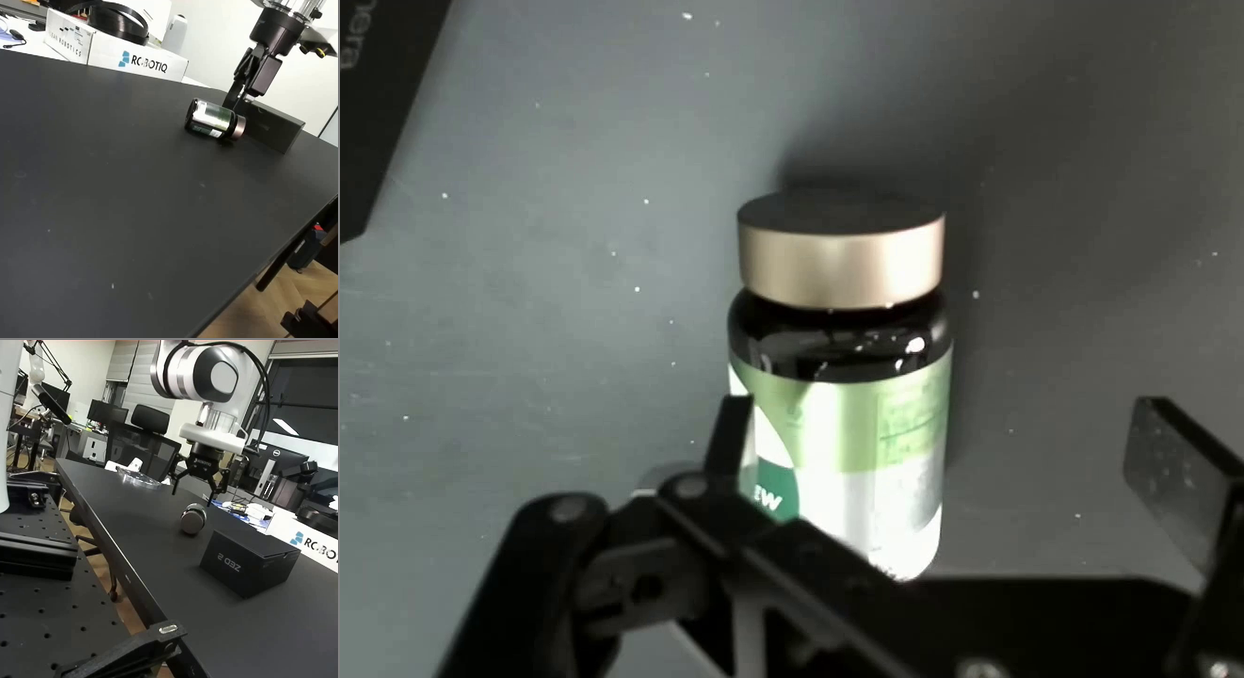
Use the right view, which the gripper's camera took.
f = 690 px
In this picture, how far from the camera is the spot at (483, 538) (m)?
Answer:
~0.288 m
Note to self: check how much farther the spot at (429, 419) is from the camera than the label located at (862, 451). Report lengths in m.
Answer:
~0.073 m
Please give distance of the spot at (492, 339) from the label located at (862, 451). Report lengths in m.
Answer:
~0.141 m
